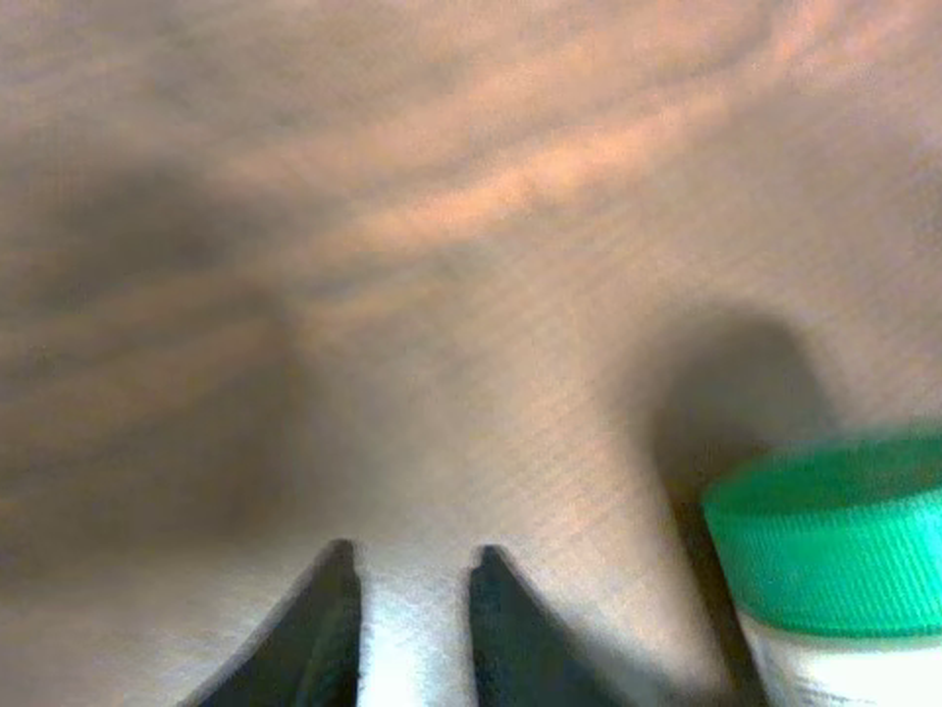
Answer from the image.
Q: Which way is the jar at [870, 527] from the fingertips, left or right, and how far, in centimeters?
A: right by 8.3 cm
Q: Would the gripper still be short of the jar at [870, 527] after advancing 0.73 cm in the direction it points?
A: yes
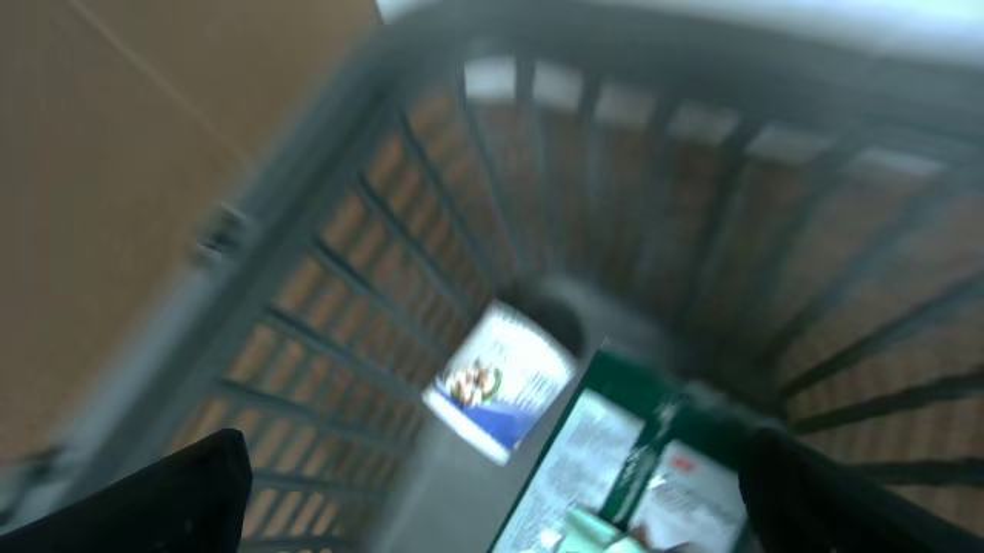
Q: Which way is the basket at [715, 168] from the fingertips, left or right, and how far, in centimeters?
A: right by 10.0 cm
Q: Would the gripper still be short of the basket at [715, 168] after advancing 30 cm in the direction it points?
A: no
